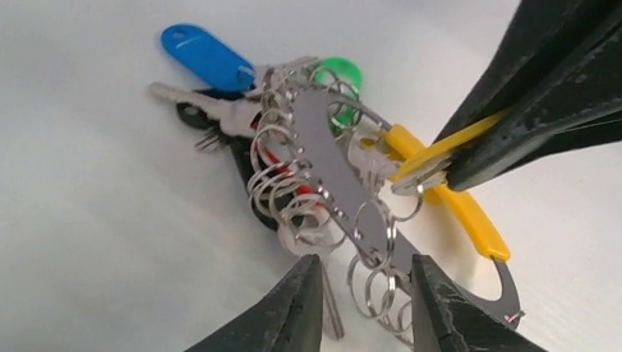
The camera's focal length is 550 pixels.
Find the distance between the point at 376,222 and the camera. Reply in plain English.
The depth of the point at 376,222 is 18.6 cm.
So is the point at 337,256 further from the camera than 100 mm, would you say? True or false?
true
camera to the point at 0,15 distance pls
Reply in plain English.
The point at 0,15 lies at roughly 23.9 cm from the camera.
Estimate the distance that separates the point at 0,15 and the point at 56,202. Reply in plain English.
The point at 0,15 and the point at 56,202 are 9.1 cm apart.
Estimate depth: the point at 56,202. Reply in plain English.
The point at 56,202 is at a depth of 19.9 cm.
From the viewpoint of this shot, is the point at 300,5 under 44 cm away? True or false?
true
